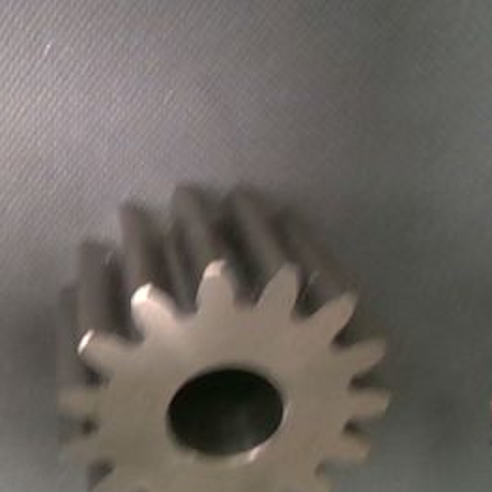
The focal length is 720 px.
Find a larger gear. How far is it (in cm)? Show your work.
Position in the image: (210, 395)
Edges: (60, 357), (380, 357)
Apparent size = 380 - 60 = 320 px
Physical size ≈ 3.8 cm
Depth = focal length × physical size / apparent size = 720 × 3.8 / 320 = 8.6 cm
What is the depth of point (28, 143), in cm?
9.7
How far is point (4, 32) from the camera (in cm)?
9.1
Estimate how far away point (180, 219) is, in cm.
9.7
